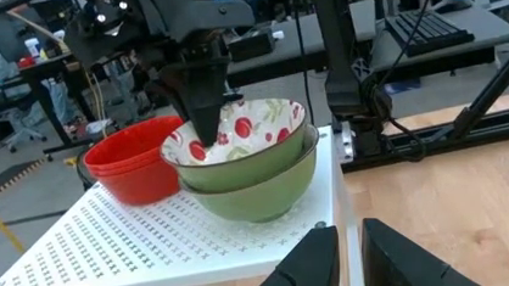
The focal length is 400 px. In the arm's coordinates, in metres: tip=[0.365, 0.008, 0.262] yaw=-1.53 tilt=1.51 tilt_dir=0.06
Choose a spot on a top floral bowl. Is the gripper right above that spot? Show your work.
Top floral bowl: at (259, 152)
Where the gripper would land: below the image
Offset right in the image ≈ -0.053 m
Offset up in the image ≈ 0.158 m
Image right, in the arm's axes = (cos(yaw), sin(yaw)) = (cos(-1.53), sin(-1.53)) = (0.041, -0.999)
Image up, in the arm's axes = (-sin(yaw), cos(yaw)) = (0.999, 0.041)
Move = offset right × image right + offset up × image up = -0.053 × (0.041, -0.999) + 0.158 × (0.999, 0.041) = (0.156, 0.059) m
New position = tip + move = (0.365, 0.008) + (0.156, 0.059) = (0.521, 0.067) m
Length of the move = √(0.156² + 0.059²) = 0.167 m
Lined up (within 0.02 m)? 0.167 ≥ 0.02, so no
